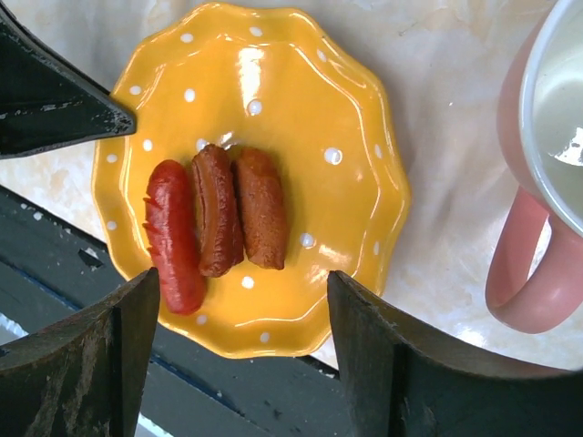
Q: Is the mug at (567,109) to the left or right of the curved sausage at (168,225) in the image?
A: Right.
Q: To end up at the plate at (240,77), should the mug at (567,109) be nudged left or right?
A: Left.
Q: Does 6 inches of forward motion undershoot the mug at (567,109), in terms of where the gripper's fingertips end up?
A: No.
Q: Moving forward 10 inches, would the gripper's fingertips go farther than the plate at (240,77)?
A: Yes.
